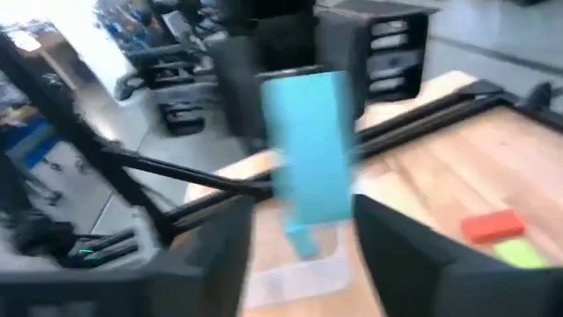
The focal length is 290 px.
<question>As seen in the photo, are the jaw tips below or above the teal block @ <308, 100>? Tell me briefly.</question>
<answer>The jaw tips appear below the teal block @ <308, 100> in the photo.</answer>
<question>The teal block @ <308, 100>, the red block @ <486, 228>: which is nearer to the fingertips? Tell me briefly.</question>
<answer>Closer one's the teal block.</answer>
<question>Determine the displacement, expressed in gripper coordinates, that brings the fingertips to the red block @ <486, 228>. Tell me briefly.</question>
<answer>You'd move 9.8 inches right, 6.1 inches down and 8.1 inches forward.</answer>
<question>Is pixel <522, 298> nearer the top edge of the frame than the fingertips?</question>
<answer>No.</answer>
